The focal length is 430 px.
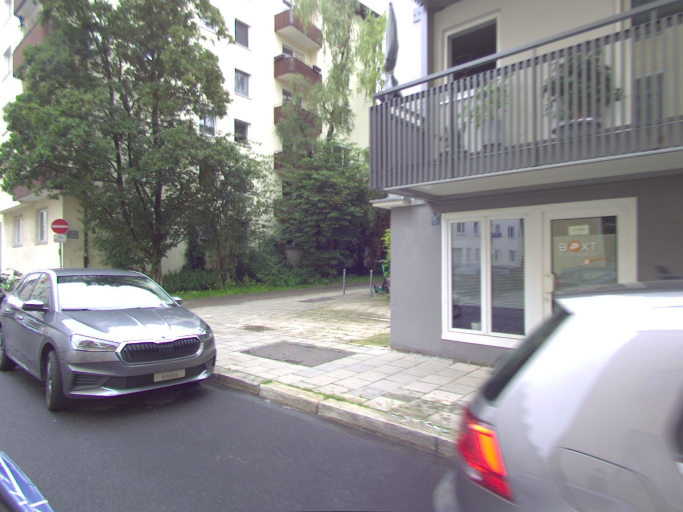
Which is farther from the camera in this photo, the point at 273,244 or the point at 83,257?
the point at 273,244

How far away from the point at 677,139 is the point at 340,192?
1699 centimetres

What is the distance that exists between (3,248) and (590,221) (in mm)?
28602

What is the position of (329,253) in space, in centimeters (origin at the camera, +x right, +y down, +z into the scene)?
(-62, -14, 2177)

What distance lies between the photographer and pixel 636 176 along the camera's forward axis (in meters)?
4.53

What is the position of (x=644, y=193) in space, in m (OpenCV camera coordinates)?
(3.30, -0.66, 4.64)

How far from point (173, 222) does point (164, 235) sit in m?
0.69

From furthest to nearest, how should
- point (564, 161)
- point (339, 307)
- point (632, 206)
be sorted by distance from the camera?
point (339, 307) > point (632, 206) > point (564, 161)

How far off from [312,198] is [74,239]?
399 inches

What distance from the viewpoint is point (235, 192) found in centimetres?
1799

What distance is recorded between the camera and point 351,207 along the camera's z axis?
21.0 m

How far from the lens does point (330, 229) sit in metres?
20.2

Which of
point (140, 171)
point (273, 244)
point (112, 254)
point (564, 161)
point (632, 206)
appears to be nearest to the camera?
point (564, 161)

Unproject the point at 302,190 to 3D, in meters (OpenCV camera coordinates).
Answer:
(-1.90, -3.10, 20.98)

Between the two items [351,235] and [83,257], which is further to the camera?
[351,235]

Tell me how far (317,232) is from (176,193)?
657cm

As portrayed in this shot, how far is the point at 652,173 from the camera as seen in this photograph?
443cm

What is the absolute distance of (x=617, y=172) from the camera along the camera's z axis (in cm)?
466

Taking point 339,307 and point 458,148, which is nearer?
point 458,148

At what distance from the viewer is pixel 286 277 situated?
789 inches

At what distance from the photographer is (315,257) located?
21.0 m

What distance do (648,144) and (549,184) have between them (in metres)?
1.67

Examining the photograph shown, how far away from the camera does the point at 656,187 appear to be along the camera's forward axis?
455 cm
